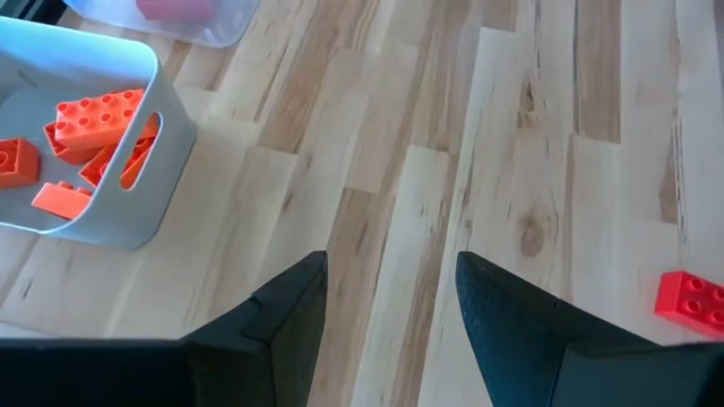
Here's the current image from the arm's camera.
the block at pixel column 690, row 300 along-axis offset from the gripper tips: 112mm
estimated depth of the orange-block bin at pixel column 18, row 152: 282mm
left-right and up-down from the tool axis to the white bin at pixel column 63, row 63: 251mm left, then 64mm up
